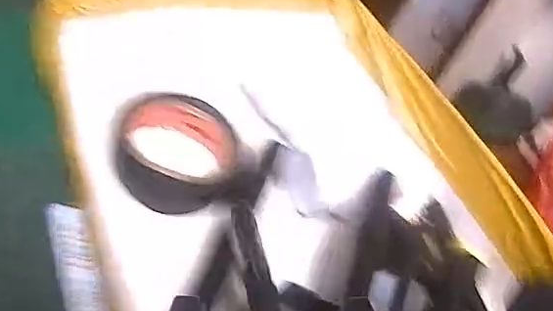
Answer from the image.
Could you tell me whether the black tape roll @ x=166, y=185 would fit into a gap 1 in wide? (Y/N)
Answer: N
